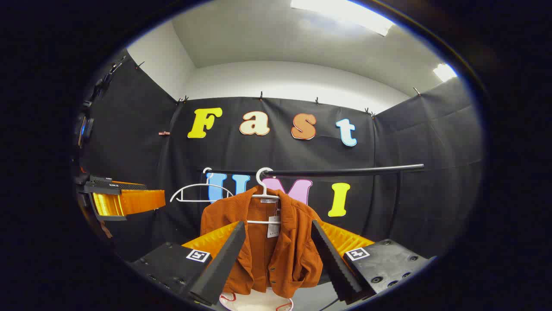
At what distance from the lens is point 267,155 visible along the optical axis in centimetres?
97.3

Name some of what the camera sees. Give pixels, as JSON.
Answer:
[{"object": "empty white hanger", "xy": [196, 192]}]

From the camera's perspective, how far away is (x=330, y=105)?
1.188m

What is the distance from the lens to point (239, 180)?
0.903 metres

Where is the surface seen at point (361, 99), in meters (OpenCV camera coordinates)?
(1.279, -1.023, 1.629)

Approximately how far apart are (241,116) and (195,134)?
16.48 inches

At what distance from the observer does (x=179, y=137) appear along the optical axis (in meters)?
0.931

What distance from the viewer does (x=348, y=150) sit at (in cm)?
106.0

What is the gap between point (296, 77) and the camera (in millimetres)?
1615

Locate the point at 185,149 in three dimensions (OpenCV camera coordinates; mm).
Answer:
(-729, -87, 913)

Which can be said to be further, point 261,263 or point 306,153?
point 306,153

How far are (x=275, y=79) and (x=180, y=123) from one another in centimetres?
133.6

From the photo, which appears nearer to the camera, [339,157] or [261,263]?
[261,263]

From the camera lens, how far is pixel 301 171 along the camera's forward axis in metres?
0.356

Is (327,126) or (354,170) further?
(327,126)

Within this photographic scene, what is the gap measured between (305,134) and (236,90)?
43.40 inches

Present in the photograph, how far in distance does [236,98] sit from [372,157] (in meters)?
1.395

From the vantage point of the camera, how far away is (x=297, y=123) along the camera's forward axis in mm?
1073
